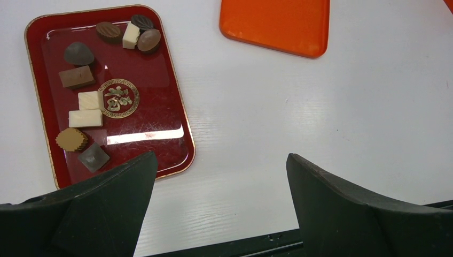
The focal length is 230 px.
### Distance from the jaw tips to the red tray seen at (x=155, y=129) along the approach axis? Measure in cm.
11.8

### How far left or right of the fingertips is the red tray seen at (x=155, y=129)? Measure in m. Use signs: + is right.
-0.098

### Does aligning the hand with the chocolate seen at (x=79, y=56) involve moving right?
Nope

